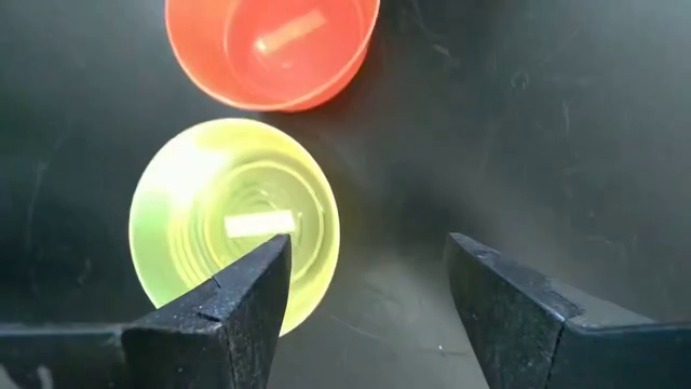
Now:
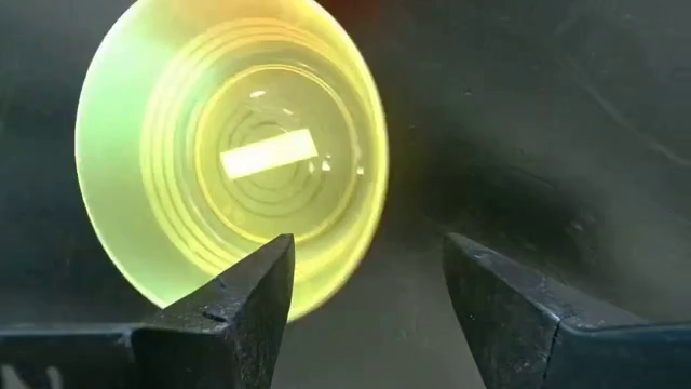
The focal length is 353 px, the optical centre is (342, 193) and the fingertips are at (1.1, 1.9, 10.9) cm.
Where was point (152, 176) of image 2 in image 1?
[174, 231]
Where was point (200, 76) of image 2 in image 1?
[218, 165]
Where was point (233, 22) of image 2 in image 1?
[246, 138]
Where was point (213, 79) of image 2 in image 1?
[225, 167]
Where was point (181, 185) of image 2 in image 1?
[192, 238]
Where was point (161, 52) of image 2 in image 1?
[198, 151]
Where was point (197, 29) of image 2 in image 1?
[224, 141]
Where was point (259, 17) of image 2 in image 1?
[261, 138]
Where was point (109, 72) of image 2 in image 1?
[163, 162]
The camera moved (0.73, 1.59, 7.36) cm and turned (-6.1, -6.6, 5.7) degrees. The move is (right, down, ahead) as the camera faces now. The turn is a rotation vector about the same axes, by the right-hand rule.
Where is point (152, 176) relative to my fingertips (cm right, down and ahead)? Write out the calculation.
Same point in image 1: (174, 231)
Lens distortion: small
Without the rotation = (174, 231) rotated by (6.1, 6.6, -5.7) degrees = (225, 206)
Parallax in x = 225 - 152 = 73 px
Pixels from centre = 225 - 342 = -117 px
Depth = (focal length * move right - pixels from centre * move ahead) / parallax = (353 * 0.73 - (-117) * 7.36) / 73 = (257.69 - (-861.12)) / 73 = 1118.81 / 73 = 15.3 cm
Right of the camera = (x - centre x) * depth / focal length = (152 - 342) * 15.3 / 353 = -8.2 cm
Down from the camera = (y - centre y) * depth / focal length = (176 - 193) * 15.3 / 353 = -0.7 cm
From the fingertips = (right, down, depth) - fingertips = (-8.2, -0.7, 15.3) - (1.1, 1.9, 10.9) = (-9.3, -2.6, 4.4) cm
Between the fingers? no
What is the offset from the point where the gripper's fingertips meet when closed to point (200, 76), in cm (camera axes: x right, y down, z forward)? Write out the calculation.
Same point in image 1: (218, 165)
Lens distortion: small
Without the rotation = (218, 165) rotated by (6.1, 6.6, -5.7) degrees = (257, 139)
Parallax in y = 139 - 76 = 63 px
Pixels from centre = 139 - 193 = -54 px
Depth = (focal length * move down - pixels from centre * move ahead) / parallax = (353 * 1.59 - (-54) * 7.36) / 63 = (561.27 - (-397.44)) / 63 = 958.71 / 63 = 15.2 cm
Right of the camera = (x - centre x) * depth / focal length = (200 - 342) * 15.2 / 353 = -6.1 cm
Down from the camera = (y - centre y) * depth / focal length = (76 - 193) * 15.2 / 353 = -5.0 cm
From the fingertips = (right, down, depth) - fingertips = (-6.1, -5.0, 15.2) - (1.1, 1.9, 10.9) = (-7.2, -6.9, 4.3) cm
Between the fingers? no
